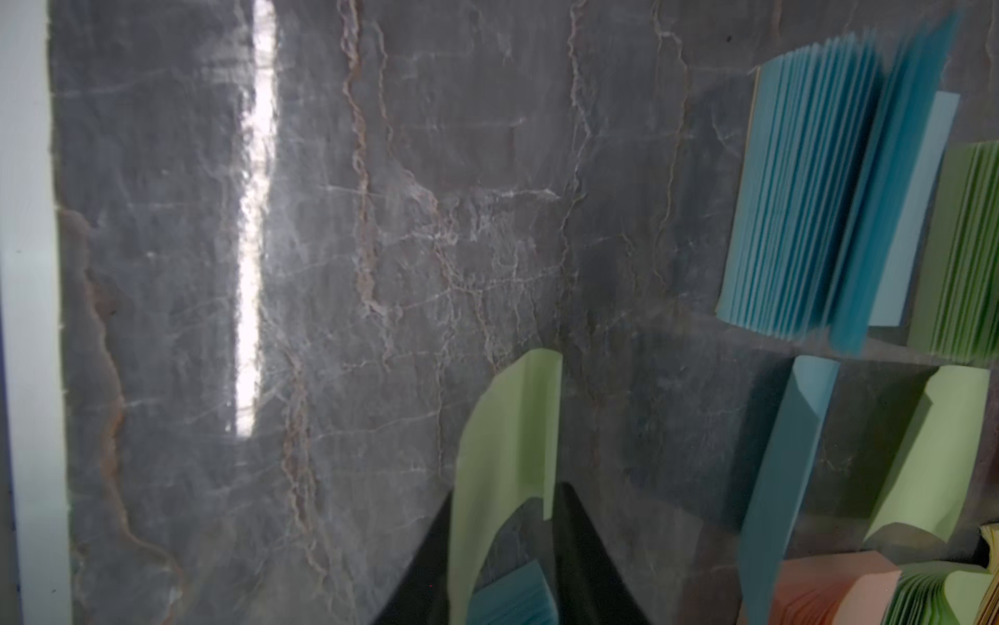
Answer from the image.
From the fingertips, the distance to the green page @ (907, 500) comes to 211 mm.
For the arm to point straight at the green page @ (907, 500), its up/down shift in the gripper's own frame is 69 mm down.
